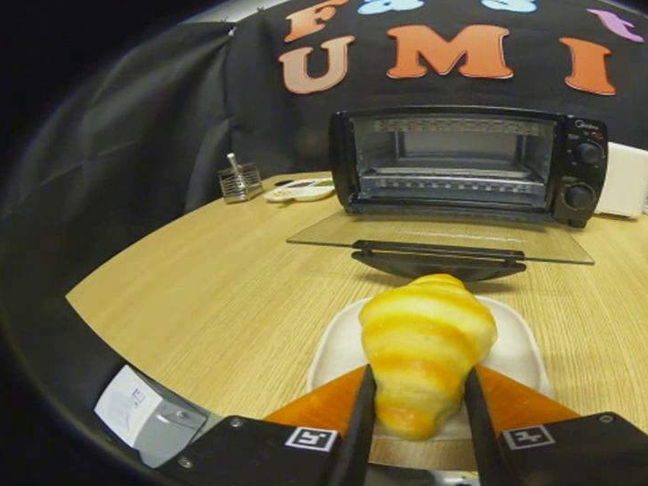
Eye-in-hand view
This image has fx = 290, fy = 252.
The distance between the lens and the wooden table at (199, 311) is 299 mm.
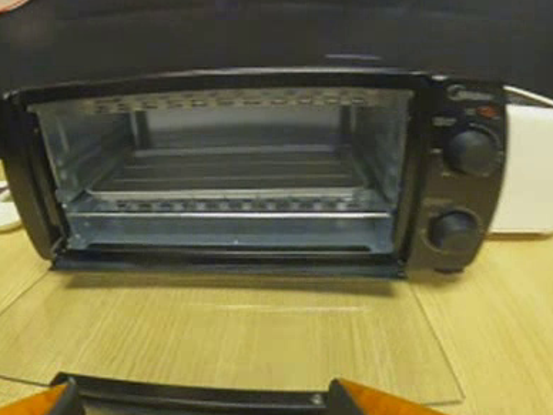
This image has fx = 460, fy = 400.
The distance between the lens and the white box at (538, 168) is 394 mm.
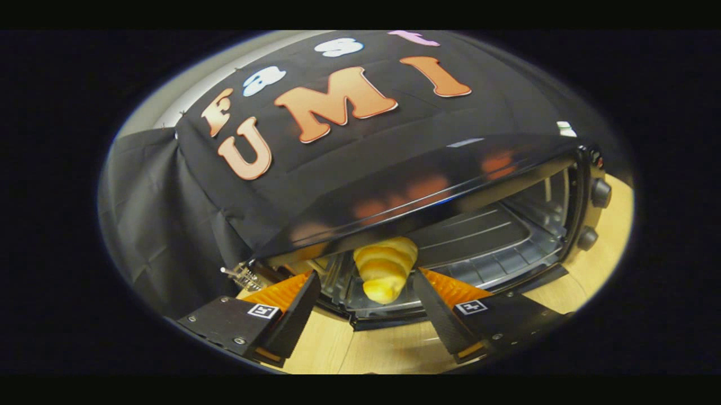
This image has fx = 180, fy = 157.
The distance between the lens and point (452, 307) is 76 mm.
